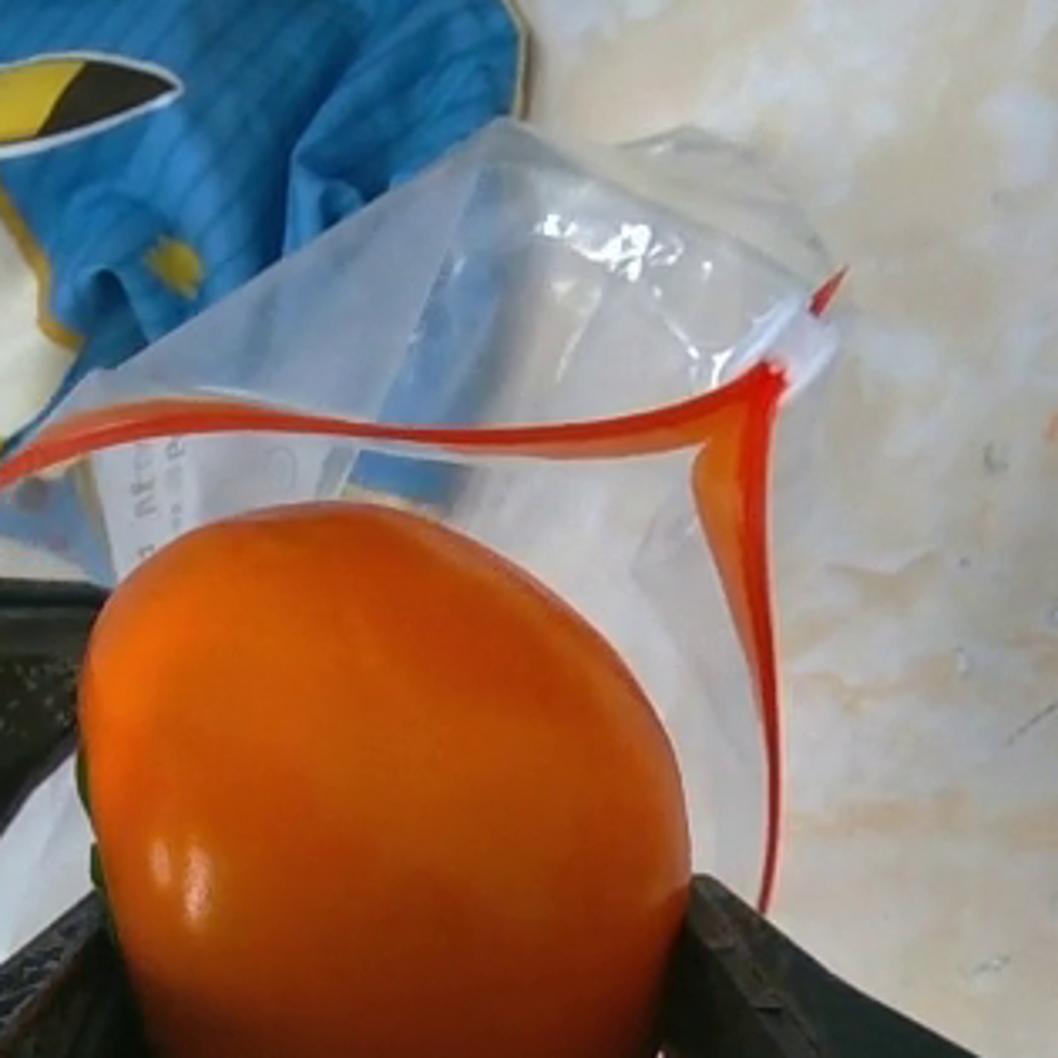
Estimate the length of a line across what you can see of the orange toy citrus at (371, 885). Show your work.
Real size ≈ 5.3 cm
Endpoints: (118, 939), (683, 819)
Size in pixels = √((683 − 118)² + (939 − 819)²) = 578 px
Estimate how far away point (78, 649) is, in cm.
18.5
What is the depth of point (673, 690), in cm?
34.5
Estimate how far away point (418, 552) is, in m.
0.12
